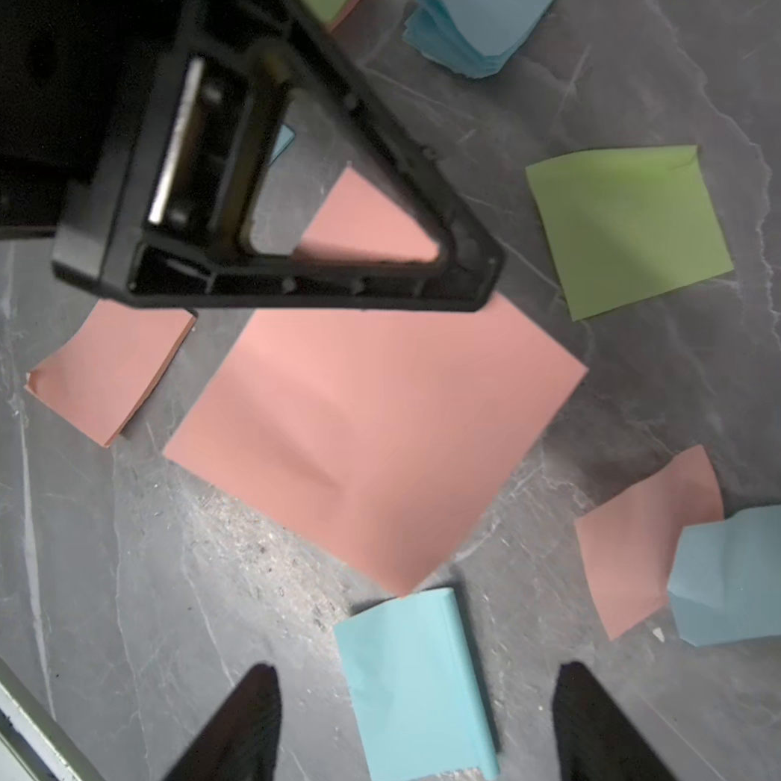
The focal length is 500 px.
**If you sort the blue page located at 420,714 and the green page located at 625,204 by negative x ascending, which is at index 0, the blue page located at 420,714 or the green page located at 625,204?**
the green page

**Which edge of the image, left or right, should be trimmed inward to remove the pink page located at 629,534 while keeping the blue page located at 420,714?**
right

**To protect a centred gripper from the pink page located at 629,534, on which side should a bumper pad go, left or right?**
right

